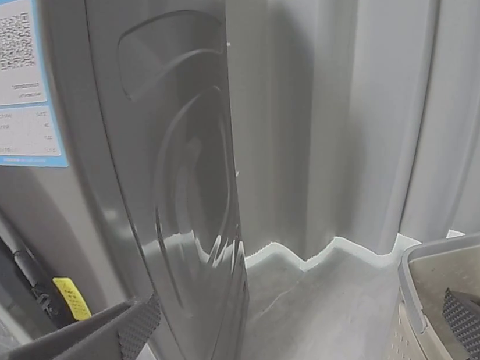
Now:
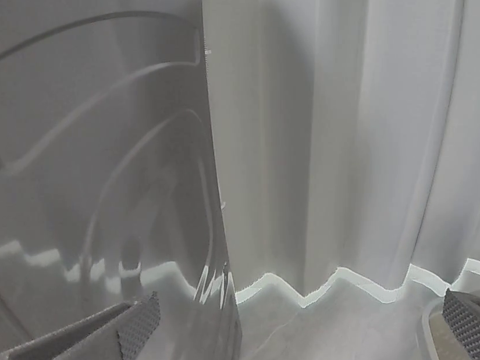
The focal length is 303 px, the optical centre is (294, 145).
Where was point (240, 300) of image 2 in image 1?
[248, 266]
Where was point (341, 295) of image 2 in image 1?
[338, 266]
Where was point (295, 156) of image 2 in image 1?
[297, 136]
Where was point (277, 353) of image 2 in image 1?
[280, 315]
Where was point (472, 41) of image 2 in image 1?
[450, 37]
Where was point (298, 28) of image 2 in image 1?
[299, 26]
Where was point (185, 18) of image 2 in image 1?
[213, 15]
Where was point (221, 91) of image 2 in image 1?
[234, 79]
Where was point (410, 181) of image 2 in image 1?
[397, 159]
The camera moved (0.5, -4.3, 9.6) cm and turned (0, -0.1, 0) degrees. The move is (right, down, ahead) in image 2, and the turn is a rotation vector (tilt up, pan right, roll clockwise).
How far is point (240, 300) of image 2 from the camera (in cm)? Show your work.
Same point in image 1: (248, 266)
Lens distortion: too large to triangulate
Depth: about 71.9 cm
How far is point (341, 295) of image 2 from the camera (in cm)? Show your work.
Same point in image 1: (338, 266)
Lens distortion: too large to triangulate
Depth: about 74.6 cm
